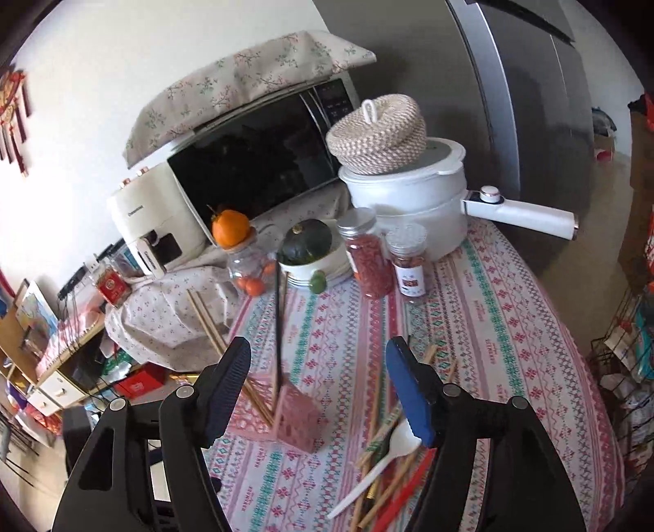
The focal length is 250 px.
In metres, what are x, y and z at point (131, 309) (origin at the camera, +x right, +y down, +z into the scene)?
(-0.568, 0.098, 0.599)

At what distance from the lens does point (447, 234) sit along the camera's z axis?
38.3 centimetres

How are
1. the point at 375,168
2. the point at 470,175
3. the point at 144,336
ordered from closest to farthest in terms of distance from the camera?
the point at 375,168, the point at 470,175, the point at 144,336

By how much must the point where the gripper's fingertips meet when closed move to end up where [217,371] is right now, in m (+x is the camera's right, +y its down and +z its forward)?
(-0.040, 0.000, -0.043)

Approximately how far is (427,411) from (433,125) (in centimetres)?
65.4

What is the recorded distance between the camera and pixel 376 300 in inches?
16.49

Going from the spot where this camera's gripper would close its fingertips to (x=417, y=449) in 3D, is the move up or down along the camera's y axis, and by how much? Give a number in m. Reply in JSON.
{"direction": "down", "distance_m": 0.154}

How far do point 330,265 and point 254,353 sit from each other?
20.8 centimetres

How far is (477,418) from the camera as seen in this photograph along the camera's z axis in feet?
0.196

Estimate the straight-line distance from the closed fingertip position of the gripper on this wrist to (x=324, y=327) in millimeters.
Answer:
293

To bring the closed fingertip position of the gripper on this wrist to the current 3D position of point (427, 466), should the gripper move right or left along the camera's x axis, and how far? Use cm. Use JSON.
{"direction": "right", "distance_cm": 11.5}

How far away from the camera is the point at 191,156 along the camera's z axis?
453mm

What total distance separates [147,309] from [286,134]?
607mm

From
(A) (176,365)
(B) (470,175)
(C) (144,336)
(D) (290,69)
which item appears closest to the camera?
(D) (290,69)

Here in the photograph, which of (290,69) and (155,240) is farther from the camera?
(155,240)

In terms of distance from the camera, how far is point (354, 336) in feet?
1.247

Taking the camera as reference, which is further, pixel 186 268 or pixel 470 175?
pixel 186 268

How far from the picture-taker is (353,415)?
0.283 m

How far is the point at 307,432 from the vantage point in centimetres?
26.2

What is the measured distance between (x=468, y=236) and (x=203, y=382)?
50.8 centimetres

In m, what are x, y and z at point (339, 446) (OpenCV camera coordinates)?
(0.025, 0.206, 0.255)

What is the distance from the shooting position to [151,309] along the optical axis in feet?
1.981

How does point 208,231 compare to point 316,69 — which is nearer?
point 316,69

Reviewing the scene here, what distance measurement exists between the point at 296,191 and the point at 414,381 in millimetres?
566

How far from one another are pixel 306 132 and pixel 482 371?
57.0 cm

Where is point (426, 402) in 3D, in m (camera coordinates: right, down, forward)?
(0.035, 0.041, 0.069)

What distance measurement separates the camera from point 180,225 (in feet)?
1.944
